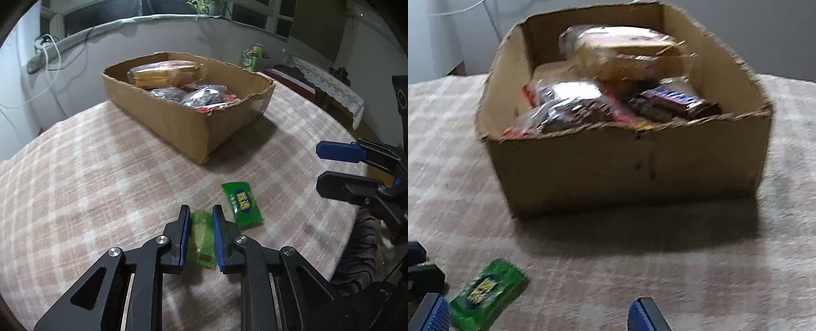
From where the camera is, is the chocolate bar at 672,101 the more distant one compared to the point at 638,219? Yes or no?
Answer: Yes.
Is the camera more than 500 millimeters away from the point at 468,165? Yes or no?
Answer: No.
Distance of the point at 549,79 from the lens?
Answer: 347 millimeters.
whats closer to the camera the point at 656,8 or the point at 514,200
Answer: The point at 514,200.
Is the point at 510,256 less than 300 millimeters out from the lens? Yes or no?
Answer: Yes.
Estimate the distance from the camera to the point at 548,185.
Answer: 185 millimeters.
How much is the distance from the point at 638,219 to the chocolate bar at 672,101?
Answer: 98 millimeters.
